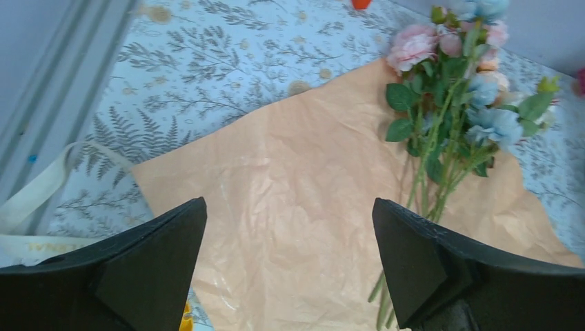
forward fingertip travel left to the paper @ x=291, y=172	16.3 cm.
